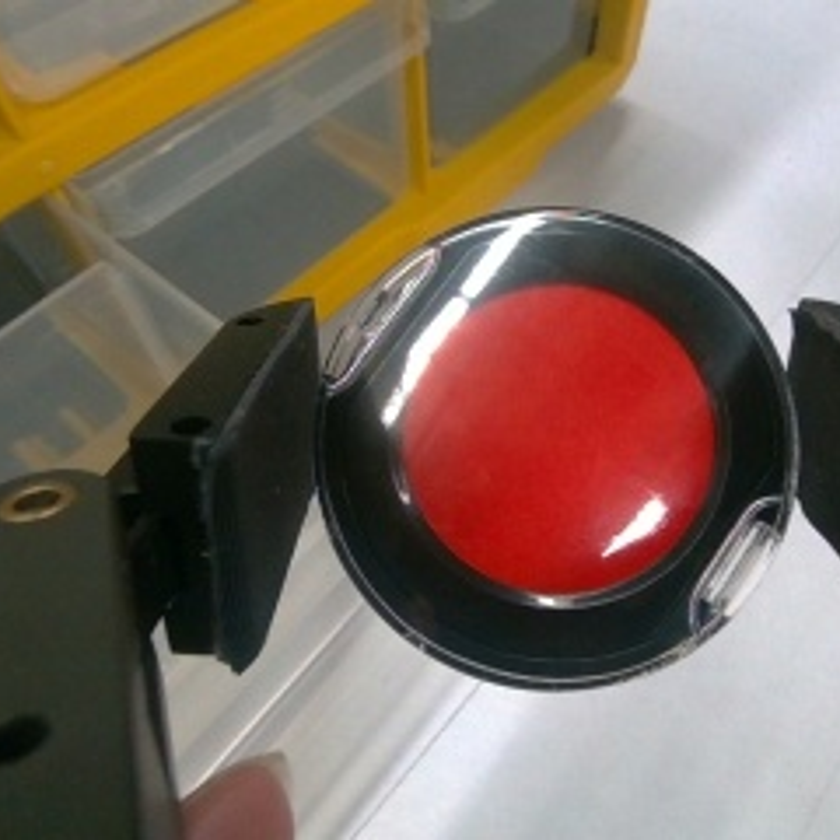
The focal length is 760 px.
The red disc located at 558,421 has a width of 0.037 m.
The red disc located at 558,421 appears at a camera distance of 0.092 m.
